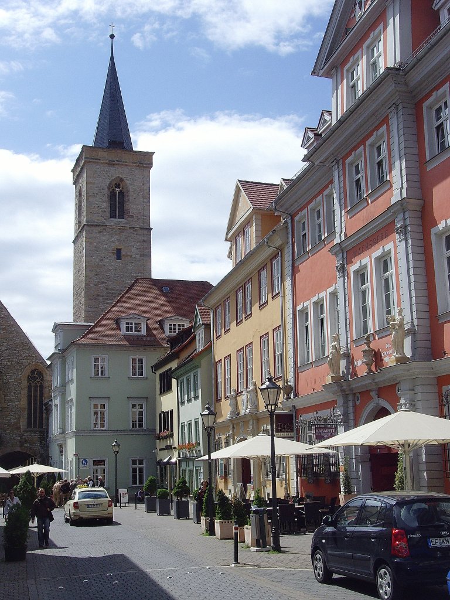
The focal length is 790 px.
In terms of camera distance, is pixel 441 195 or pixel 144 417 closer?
pixel 441 195

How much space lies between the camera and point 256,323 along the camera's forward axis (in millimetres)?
32469

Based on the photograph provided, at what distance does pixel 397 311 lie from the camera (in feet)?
62.5

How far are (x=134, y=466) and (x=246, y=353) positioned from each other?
2562cm

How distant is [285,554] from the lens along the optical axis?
1728cm

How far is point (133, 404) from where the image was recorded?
5788 cm

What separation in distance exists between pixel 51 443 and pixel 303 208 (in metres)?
44.6

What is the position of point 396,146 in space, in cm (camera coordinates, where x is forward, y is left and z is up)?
(1980, -430, 383)

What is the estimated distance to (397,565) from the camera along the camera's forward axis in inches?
424

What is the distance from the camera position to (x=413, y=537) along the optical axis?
10.9m

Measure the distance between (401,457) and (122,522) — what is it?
1607 cm

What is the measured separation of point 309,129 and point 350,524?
1843cm

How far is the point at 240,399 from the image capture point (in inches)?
1361

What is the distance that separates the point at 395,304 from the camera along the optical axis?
19734 millimetres

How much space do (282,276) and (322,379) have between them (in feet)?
18.3

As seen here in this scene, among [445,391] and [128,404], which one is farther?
[128,404]

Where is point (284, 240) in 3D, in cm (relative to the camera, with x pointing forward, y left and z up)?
(2858, -214, 214)

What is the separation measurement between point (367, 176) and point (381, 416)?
21.4 ft

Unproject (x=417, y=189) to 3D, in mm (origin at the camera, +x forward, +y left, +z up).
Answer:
(19328, -4694, 2694)

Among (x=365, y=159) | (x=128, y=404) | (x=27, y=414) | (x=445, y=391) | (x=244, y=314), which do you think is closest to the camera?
(x=445, y=391)

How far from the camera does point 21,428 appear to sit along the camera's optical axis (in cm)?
6750

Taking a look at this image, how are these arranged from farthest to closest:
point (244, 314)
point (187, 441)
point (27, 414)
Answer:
point (27, 414) → point (187, 441) → point (244, 314)
